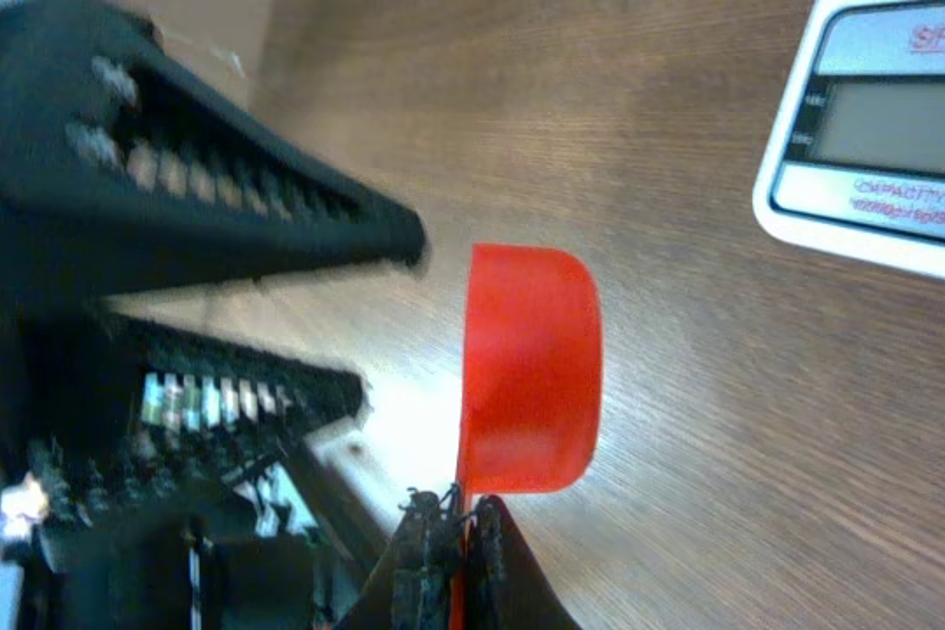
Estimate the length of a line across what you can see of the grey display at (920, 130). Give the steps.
Physical size ≈ 2.2 cm
Edge pixels: (920, 83), (920, 170)
Size in pixels = 170 - 83 = 87 px
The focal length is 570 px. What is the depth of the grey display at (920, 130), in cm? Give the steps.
Distance = focal length · physical size / size in pixels = 570 · 2.2 / 87 = 14.4 cm
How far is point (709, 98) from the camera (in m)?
0.208
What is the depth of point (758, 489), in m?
0.175
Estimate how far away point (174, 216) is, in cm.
8.5
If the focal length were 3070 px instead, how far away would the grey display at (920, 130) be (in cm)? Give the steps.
Distance = focal length · physical size / size in pixels = 3070 · 2.2 / 87 = 77.6 cm
